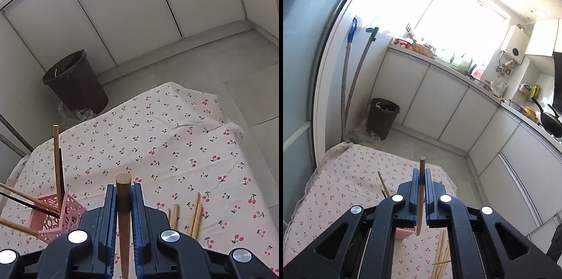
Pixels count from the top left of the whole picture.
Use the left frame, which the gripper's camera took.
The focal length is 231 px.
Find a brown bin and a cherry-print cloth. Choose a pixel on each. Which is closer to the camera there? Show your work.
Brown bin: pixel (75, 81), depth ≈ 103.8 cm
Cherry-print cloth: pixel (166, 143), depth ≈ 45.2 cm
Comparison: 45.2 < 103.8
Closer to the camera: cherry-print cloth
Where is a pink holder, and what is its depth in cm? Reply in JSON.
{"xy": [60, 222], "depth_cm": 31.2}
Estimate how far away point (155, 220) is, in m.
0.091
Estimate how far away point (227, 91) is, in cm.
86.7
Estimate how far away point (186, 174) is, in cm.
39.0
